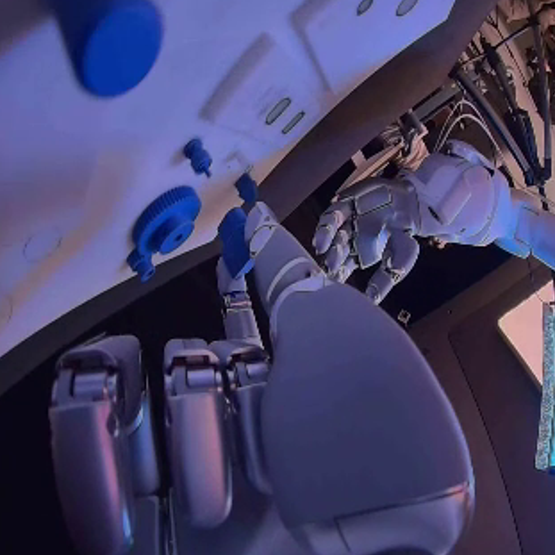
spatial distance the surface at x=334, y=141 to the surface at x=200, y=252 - 0.277 meters.
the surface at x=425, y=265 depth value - 2.750 meters.
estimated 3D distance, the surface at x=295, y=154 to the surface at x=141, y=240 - 0.226 meters.
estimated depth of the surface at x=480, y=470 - 1.035 meters.
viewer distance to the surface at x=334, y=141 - 0.395 meters.
